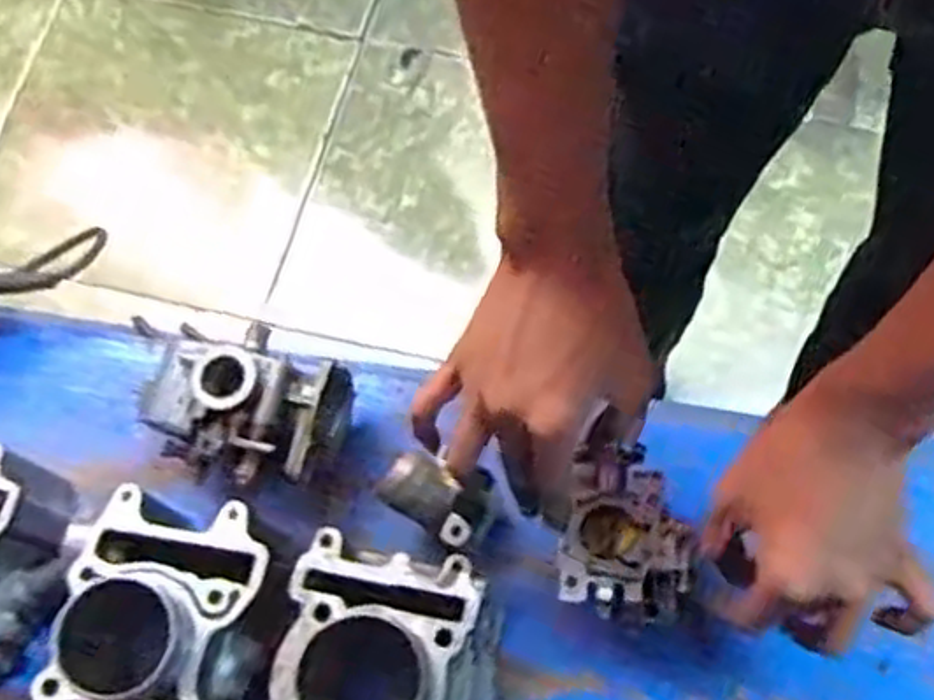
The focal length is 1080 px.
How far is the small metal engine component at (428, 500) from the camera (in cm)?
62.7
